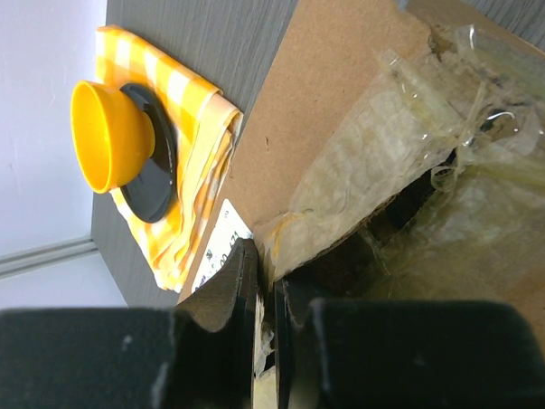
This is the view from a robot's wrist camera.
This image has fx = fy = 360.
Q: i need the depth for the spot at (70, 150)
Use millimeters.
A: 563 mm
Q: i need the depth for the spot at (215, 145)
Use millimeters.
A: 290 mm
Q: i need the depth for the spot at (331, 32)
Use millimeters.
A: 101 mm
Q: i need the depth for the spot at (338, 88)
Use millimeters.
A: 100 mm
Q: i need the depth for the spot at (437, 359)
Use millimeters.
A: 31 mm
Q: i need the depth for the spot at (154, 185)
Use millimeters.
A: 372 mm
